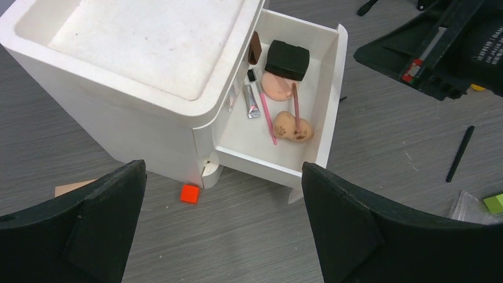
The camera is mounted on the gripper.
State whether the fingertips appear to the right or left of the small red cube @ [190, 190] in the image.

Right

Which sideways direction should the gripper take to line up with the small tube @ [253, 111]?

Right

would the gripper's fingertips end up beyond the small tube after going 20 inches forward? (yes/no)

Yes

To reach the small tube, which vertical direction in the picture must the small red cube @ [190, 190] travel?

Up

